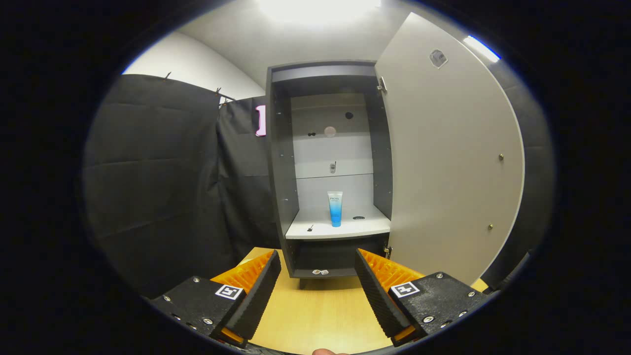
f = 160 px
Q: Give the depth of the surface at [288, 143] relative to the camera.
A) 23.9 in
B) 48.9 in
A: A) 23.9 in
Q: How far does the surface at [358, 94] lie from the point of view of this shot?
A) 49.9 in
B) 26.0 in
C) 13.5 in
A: B) 26.0 in
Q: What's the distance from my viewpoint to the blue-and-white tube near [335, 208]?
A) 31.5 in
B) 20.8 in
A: B) 20.8 in
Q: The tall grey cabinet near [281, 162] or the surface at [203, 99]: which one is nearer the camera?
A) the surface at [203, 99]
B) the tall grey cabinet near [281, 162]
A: B) the tall grey cabinet near [281, 162]
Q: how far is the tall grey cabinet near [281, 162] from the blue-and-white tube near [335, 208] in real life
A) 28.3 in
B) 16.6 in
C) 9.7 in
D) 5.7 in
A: C) 9.7 in
